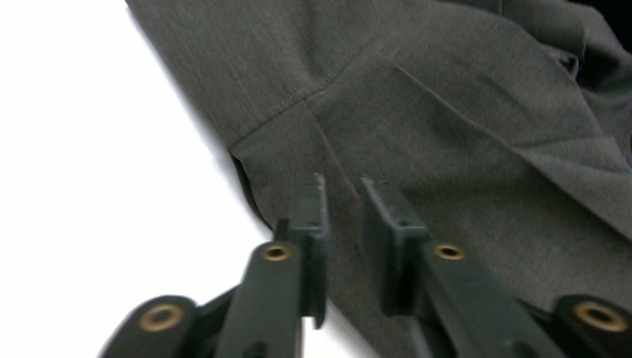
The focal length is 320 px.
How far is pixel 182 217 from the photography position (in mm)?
164

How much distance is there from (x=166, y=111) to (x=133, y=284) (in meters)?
0.095

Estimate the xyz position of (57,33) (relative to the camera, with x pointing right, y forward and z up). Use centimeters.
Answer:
(-14.2, 17.7, 8.0)

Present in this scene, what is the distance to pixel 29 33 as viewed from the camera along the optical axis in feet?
0.558

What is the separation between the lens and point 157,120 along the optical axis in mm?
180

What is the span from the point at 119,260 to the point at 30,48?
12.3cm

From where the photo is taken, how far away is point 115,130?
168 millimetres

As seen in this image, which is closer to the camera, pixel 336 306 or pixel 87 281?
pixel 87 281

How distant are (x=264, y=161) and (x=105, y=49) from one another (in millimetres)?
113

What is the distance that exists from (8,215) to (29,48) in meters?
0.091

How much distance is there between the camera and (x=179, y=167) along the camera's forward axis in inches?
6.86

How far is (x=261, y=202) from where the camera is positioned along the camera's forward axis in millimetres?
178

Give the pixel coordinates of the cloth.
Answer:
(447, 112)

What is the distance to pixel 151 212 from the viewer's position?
0.521 feet

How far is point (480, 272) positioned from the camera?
63mm

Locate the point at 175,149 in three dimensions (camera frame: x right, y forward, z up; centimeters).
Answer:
(-7.7, 17.7, 1.6)
